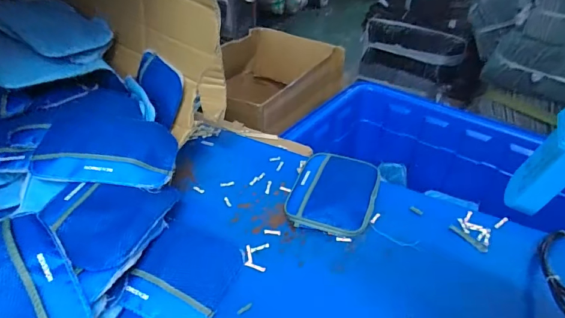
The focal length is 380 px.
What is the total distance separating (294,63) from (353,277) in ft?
4.300

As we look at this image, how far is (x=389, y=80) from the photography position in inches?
91.36

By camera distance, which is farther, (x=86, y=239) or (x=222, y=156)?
(x=222, y=156)

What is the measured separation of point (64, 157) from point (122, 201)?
0.127 m

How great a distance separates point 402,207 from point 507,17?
1705 millimetres

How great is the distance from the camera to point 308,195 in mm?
649

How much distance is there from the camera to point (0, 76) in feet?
2.160

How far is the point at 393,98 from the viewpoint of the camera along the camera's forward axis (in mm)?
1372

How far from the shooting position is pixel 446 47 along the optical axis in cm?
211.6

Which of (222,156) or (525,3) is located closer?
(222,156)

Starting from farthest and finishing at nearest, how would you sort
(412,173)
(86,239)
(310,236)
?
1. (412,173)
2. (310,236)
3. (86,239)

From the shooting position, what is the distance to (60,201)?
0.516m

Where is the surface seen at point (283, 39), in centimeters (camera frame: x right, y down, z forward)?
(0.7, -51.8, 165.8)

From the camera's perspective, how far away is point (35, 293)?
1.350 feet

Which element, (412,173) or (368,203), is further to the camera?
(412,173)

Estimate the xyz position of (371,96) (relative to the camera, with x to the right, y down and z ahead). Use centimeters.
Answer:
(32.3, -22.7, 138.4)

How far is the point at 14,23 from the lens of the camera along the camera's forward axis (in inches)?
27.30

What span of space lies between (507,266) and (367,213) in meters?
0.201

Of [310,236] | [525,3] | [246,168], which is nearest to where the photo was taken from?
[310,236]

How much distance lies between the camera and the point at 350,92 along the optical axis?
1.354 metres

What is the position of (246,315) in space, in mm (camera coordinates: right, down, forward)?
(-45, 195, 474)

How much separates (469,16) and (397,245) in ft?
7.023

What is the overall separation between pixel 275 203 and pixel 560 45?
1592mm
